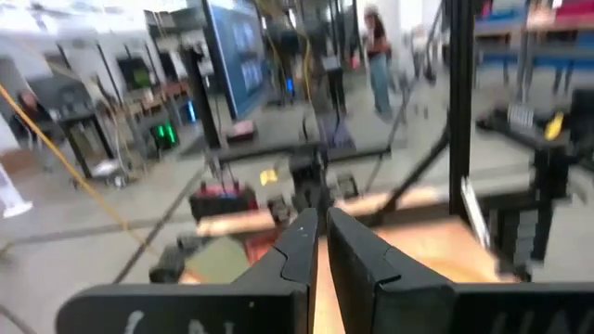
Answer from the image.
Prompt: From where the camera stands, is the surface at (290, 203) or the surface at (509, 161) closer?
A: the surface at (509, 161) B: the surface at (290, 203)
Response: B

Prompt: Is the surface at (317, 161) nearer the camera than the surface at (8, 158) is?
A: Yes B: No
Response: A

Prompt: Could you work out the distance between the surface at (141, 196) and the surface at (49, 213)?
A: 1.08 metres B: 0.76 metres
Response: A

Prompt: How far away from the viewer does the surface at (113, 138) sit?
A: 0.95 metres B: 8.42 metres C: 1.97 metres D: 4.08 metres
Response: D

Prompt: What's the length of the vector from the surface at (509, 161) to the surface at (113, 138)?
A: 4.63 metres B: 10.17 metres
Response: A

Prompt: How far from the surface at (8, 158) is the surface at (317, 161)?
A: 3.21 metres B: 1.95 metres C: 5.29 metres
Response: C

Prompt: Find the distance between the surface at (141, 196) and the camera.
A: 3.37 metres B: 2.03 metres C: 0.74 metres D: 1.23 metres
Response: A

